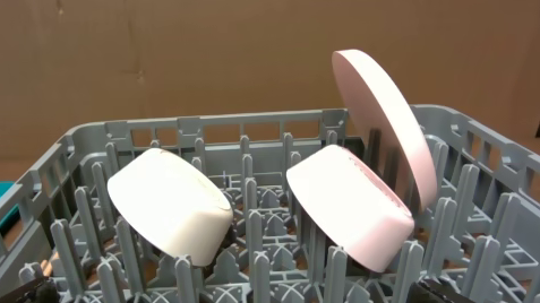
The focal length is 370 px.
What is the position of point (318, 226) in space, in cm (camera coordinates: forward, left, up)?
(30.2, -3.9, -6.1)

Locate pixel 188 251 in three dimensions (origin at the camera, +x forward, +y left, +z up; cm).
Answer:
(28.4, 6.5, -8.0)

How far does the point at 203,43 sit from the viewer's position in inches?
22.19

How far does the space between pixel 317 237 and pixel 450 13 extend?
459mm

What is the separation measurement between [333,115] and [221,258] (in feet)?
0.824

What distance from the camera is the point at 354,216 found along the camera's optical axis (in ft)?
0.928

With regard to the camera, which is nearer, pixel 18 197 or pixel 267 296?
pixel 267 296

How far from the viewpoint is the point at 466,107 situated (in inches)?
25.71

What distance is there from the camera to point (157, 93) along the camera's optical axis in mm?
586

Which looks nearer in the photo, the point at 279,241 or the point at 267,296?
the point at 267,296

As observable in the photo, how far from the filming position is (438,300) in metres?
0.085

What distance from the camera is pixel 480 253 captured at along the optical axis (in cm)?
26.6

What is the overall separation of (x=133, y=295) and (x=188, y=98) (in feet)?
1.176

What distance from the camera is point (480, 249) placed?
266 mm

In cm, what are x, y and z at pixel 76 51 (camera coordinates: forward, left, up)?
(54.7, 30.1, 15.6)

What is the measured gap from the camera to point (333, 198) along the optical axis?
290 mm

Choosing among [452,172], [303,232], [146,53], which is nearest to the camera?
[303,232]

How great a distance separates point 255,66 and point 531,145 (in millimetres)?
490

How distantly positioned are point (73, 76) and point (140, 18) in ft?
0.479

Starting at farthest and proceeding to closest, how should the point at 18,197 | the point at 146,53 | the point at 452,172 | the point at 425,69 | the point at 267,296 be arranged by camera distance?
the point at 425,69
the point at 146,53
the point at 452,172
the point at 18,197
the point at 267,296

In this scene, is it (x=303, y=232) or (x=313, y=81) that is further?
(x=313, y=81)

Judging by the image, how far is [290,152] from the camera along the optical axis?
485 millimetres

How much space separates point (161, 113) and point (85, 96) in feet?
0.413
